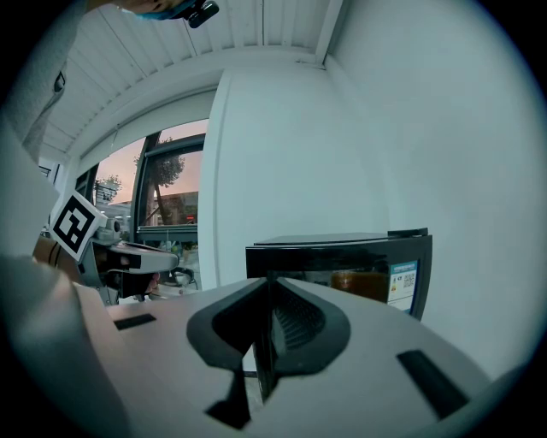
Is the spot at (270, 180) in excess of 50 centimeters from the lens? yes
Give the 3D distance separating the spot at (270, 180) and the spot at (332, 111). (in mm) That's roughly 718 millimeters.
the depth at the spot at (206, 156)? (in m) That's 0.680 meters.
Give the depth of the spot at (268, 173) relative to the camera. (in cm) It's about 68.1 centimeters away.
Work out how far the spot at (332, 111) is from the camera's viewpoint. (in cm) About 73.5 centimeters from the camera.
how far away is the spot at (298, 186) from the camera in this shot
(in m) About 0.673 meters.
